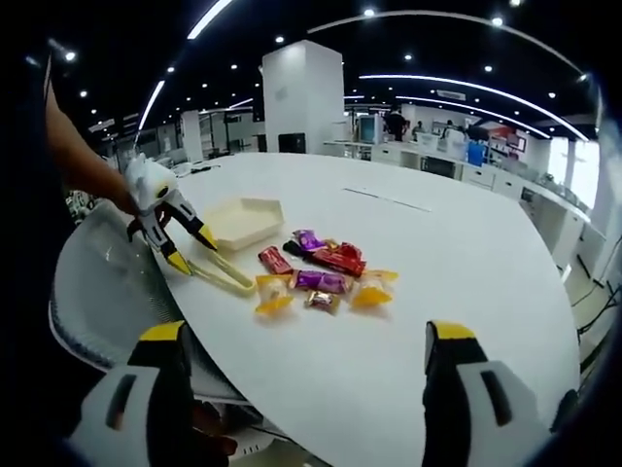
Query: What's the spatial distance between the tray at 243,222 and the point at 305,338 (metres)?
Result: 0.325 metres.
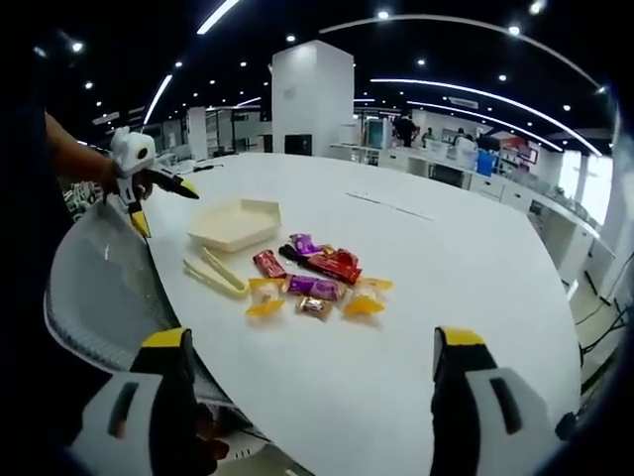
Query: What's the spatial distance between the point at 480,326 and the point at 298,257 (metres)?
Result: 0.307 metres.
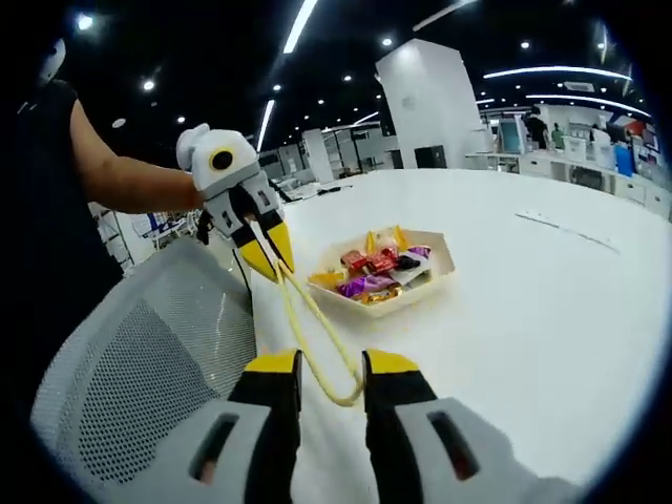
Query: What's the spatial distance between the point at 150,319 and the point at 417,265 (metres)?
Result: 0.328 metres.
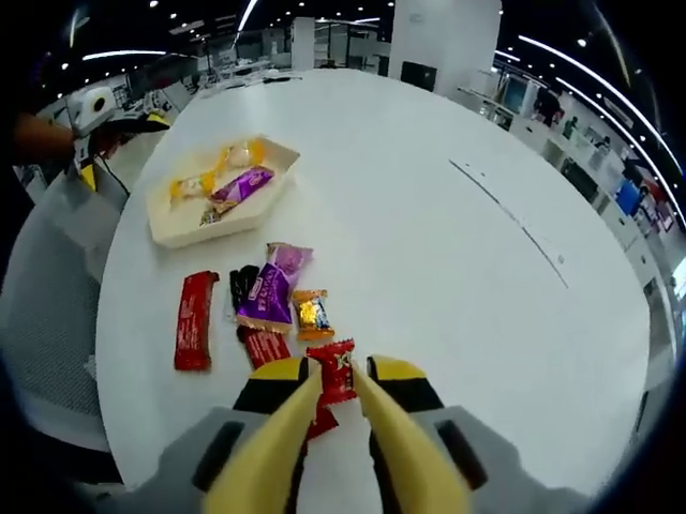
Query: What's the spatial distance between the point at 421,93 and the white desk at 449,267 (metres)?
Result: 0.999 metres.
